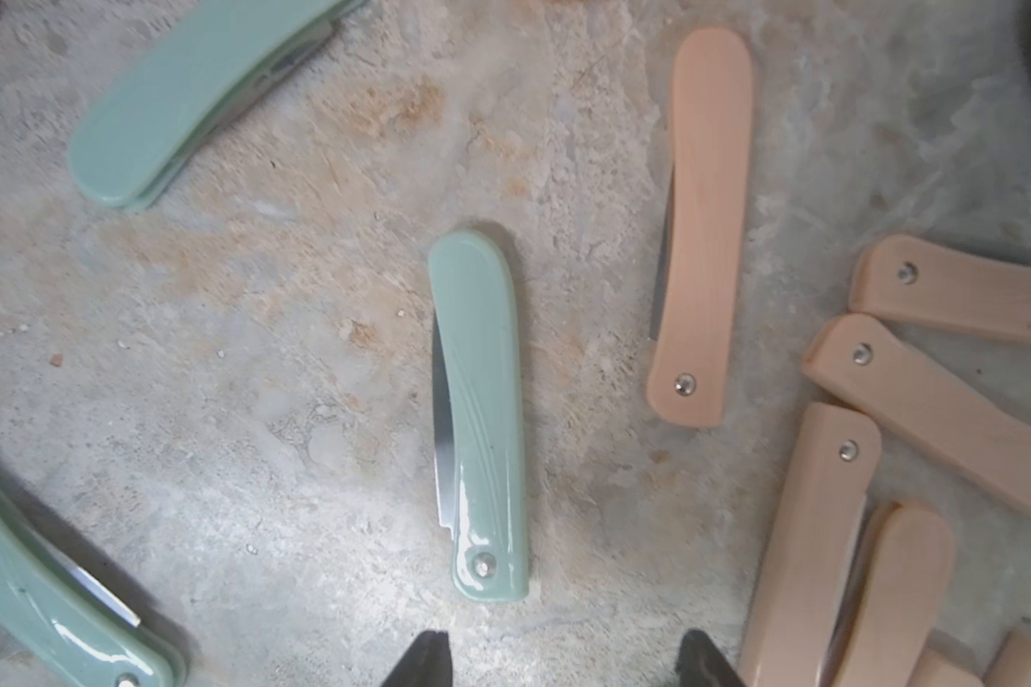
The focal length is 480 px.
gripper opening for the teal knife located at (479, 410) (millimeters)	26
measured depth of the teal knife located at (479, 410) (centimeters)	14
